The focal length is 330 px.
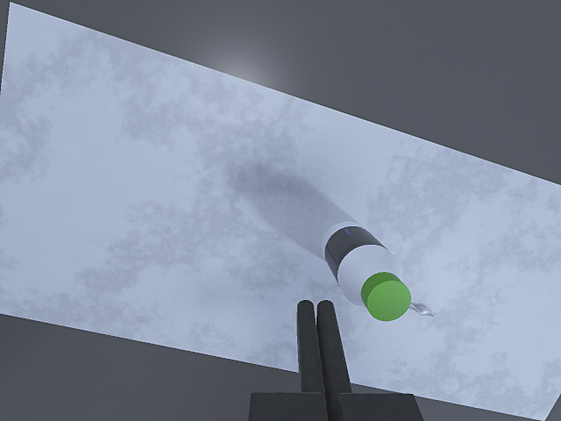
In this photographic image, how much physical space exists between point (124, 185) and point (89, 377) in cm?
20.2

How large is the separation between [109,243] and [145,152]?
3.55 inches

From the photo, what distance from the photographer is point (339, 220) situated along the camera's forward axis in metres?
0.313

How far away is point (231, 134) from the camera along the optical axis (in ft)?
0.935

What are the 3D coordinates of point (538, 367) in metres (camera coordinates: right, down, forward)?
(0.293, 0.178, 0.380)

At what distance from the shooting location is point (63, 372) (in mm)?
330

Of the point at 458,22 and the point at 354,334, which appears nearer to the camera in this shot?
the point at 458,22

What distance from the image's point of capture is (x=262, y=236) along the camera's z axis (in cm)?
31.1

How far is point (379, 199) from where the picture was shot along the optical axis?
31.1 cm

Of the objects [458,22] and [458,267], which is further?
[458,267]

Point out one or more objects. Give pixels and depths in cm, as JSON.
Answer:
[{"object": "bottle", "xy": [365, 271], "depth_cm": 23.4}]

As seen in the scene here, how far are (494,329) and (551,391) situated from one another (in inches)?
4.86

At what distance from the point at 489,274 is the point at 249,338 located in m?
0.254

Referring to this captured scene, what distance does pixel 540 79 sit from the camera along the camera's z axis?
29.6 centimetres

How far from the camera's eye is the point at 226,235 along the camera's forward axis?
1.009 feet

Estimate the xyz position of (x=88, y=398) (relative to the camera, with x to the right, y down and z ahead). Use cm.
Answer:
(-19.5, 19.1, 34.0)

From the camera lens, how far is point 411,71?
0.285 m
